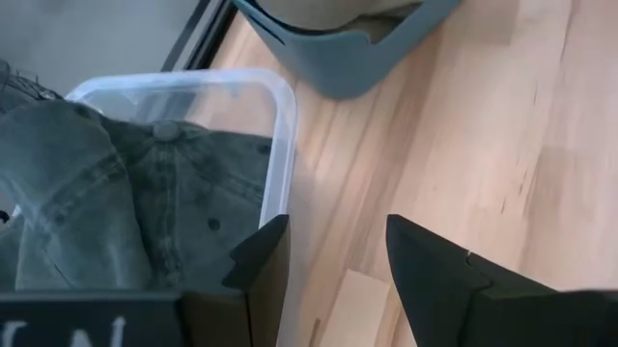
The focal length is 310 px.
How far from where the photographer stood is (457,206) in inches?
11.18

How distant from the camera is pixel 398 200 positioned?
0.978ft

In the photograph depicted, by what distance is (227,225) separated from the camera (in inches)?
8.04

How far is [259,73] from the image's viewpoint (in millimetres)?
196

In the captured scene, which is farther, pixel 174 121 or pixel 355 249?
pixel 355 249

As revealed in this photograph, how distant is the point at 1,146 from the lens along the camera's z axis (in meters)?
0.15

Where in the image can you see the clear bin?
(275, 125)

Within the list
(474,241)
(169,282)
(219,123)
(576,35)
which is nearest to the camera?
(169,282)

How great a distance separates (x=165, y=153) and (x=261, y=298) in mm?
170

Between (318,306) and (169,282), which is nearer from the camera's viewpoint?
(169,282)

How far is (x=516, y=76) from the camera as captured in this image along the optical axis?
31.0 centimetres

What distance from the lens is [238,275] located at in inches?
2.56

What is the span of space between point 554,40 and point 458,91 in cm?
10.8

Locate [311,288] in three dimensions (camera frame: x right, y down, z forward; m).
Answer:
(0.000, 0.104, 0.290)

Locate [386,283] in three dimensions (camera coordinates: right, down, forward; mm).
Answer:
(67, 95, 277)

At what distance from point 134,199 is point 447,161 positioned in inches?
10.42

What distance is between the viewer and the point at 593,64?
296 millimetres

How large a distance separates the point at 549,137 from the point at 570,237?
92 mm
